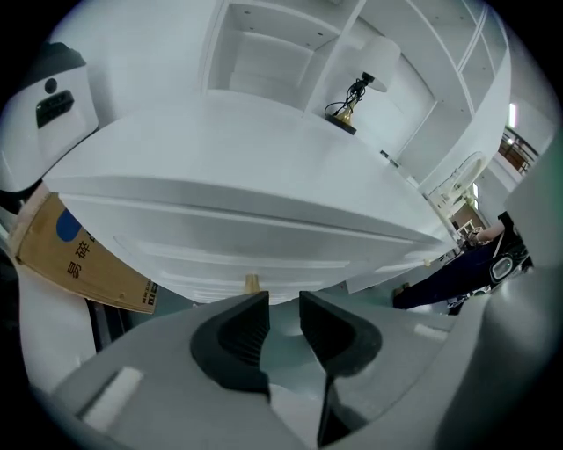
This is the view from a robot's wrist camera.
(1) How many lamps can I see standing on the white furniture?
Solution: One lamp
(2) Is it the spot at pixel [252, 282] or the surface at [179, 317] that's farther from the camera?
Solution: the spot at pixel [252, 282]
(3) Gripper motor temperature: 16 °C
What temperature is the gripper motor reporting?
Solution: The gripper motor is reporting 16 °C.
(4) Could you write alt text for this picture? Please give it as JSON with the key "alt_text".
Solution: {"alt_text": "Fisheye view past dark gripper fingers toward white furniture with open shelves, a small lamp on top and a cardboard box to the left"}
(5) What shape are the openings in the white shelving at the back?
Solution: Roughly rectangular
